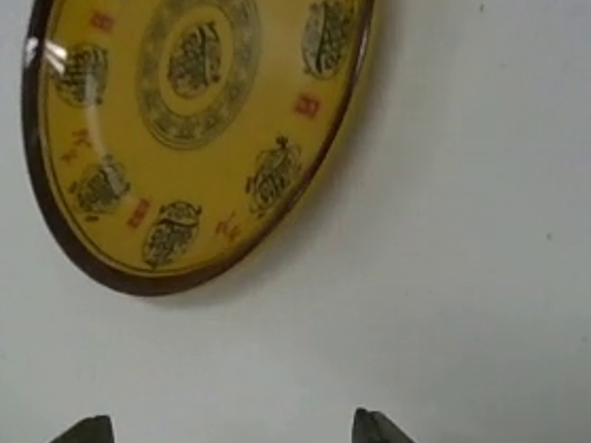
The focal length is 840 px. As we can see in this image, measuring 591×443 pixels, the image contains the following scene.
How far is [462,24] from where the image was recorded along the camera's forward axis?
0.204 m

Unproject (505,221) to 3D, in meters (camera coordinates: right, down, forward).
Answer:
(0.047, 0.000, 0.190)

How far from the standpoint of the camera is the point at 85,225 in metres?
0.273

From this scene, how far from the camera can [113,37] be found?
28.7 cm

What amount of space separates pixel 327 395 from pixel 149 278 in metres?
0.067

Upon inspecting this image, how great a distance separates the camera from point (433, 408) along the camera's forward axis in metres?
0.195

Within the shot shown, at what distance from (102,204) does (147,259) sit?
0.107 ft

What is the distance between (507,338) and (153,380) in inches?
4.78

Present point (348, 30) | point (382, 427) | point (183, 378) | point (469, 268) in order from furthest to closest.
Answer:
point (183, 378), point (348, 30), point (469, 268), point (382, 427)

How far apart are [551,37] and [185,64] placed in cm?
11.6

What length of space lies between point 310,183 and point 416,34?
0.044 metres

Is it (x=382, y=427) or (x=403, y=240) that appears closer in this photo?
(x=382, y=427)

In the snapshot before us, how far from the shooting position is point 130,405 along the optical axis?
10.48 inches

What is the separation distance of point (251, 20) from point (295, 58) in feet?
0.073

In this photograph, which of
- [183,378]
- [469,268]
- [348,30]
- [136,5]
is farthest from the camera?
[136,5]

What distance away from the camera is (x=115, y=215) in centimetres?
27.1

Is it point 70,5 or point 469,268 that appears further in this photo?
point 70,5

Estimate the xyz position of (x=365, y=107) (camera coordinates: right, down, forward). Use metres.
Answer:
(0.018, -0.029, 0.220)

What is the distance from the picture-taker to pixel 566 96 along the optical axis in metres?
0.185

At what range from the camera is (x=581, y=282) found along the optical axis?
177mm

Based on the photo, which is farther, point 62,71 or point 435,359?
point 62,71

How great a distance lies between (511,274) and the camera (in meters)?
0.187

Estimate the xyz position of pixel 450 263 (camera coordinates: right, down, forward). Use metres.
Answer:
(0.036, 0.010, 0.197)
